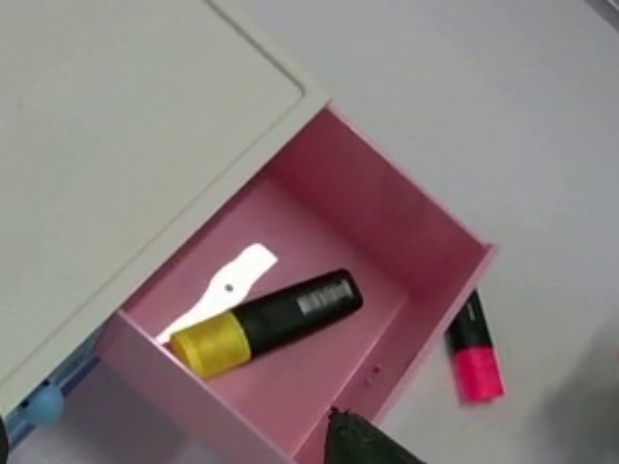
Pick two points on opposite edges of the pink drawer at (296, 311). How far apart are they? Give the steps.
Real size ≈ 16.0 cm
Edge pixels: (191, 434), (409, 181)
Size in the image = √((409 − 191)² + (434 − 181)²) = 334 px
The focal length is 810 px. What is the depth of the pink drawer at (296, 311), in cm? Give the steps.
Distance = focal length × real size ÷ size in the image = 810 × 16.0 ÷ 334 = 38.8 cm
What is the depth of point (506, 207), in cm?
58.7
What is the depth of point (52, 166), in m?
0.330
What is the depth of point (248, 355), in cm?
39.2
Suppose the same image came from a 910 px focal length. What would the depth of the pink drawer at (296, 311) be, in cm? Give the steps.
Distance = focal length × real size ÷ size in the image = 910 × 16.0 ÷ 334 = 43.6 cm
